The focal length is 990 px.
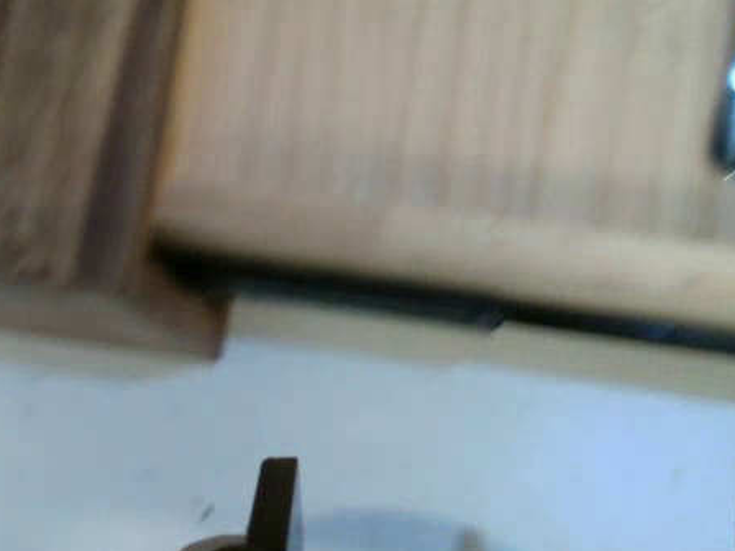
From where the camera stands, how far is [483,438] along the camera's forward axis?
398mm

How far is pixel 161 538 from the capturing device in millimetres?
396

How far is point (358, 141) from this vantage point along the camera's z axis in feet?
1.331

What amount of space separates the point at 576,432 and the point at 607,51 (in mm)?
153

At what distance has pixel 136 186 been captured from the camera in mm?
290

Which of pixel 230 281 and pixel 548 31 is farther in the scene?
pixel 548 31

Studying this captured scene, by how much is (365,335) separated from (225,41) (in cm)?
13.7

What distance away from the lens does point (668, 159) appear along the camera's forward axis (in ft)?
1.296

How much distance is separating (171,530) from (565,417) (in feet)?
0.541

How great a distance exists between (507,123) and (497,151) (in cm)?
1.2

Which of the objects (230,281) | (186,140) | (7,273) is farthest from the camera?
(186,140)

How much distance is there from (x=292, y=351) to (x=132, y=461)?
8.0cm

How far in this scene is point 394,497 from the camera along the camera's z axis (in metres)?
0.394

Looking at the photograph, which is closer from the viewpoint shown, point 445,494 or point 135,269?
point 135,269

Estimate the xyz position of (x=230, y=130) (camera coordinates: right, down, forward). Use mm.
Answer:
(-56, -60, 409)

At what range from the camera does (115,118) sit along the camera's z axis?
11.58 inches

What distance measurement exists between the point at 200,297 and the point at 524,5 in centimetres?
17.9

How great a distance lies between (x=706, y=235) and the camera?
38.5cm

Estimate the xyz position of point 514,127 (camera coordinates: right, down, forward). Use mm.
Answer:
(59, -59, 403)

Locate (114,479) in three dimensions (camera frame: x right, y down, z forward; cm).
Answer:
(-10.4, 8.4, 40.4)

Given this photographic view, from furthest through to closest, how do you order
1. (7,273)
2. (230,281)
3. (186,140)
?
(186,140) > (230,281) > (7,273)

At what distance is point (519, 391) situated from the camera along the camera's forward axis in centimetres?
40.2

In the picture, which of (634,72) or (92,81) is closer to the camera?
(92,81)
